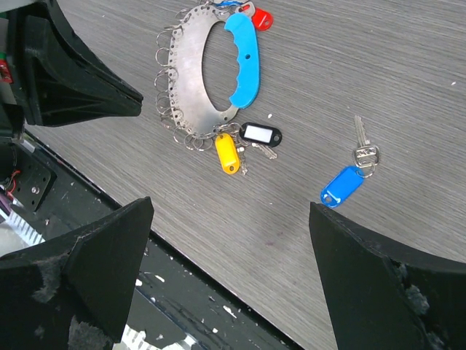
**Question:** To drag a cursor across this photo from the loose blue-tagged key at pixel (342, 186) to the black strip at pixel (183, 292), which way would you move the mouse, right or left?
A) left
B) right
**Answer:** A)

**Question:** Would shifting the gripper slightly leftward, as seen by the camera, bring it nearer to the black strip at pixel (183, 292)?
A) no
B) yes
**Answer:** B)

